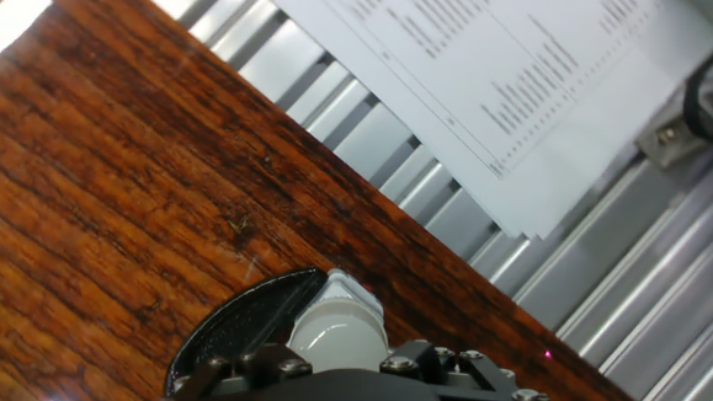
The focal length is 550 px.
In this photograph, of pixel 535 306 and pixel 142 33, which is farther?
pixel 535 306

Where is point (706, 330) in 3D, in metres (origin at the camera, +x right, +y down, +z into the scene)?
(0.240, 0.089, 0.384)

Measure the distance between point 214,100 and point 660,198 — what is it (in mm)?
304

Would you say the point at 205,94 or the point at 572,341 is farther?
the point at 572,341

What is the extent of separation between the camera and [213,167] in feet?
1.166

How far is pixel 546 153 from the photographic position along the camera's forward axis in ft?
1.213

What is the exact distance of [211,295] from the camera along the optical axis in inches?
14.09

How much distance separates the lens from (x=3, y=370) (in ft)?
1.147

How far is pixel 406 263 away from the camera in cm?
36.6

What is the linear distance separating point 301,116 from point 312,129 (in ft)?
0.037

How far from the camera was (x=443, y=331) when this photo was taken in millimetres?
370

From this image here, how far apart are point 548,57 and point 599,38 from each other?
36 mm

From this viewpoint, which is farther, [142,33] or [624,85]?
[624,85]

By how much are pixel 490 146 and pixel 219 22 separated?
0.631ft

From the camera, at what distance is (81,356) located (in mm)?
353

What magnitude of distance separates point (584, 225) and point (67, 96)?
34.4cm

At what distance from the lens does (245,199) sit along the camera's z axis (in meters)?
0.358

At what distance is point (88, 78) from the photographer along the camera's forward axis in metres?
0.348

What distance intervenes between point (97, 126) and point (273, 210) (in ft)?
0.397

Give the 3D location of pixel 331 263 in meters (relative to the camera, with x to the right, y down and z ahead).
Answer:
(-0.016, 0.041, 0.363)

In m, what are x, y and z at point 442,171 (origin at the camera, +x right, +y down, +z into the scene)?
(0.057, -0.019, 0.368)
